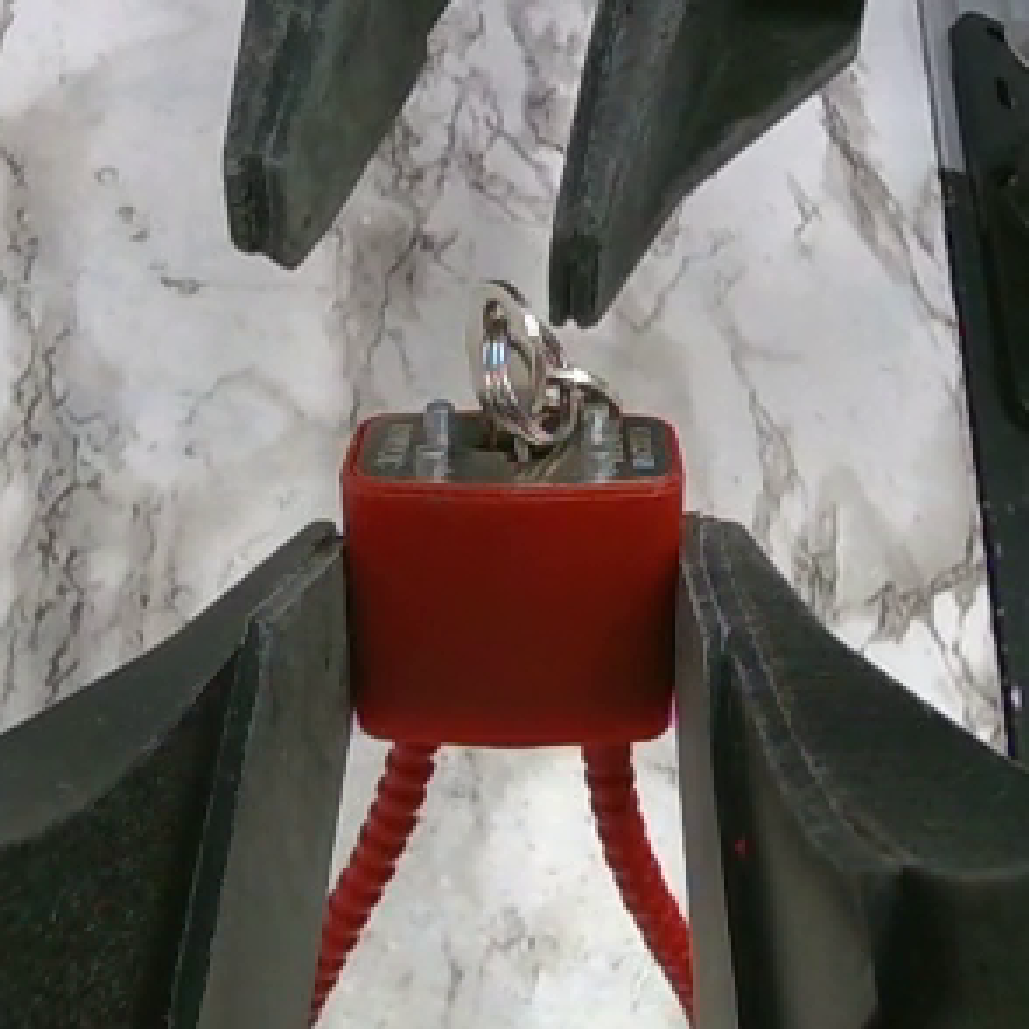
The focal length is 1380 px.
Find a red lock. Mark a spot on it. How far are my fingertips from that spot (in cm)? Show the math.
Where the fingertips would meet: at (513, 553), depth ≈ 14.9 cm
Red lock: at (509, 582), depth ≈ 13.2 cm
Forward = object depth − fingertip depth = 13.2 − 14.9 = -1.7 cm
Right of the fingertips ≈ 0.0 cm
Down from the fingertips ≈ 0.1 cm
Straight-line distance = √(forward² + right² + down²) = √((-1.7)² + 0.0² + 0.1²) = 1.7 cm
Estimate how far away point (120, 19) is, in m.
0.379
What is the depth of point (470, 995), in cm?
28.7
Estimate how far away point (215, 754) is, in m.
0.089
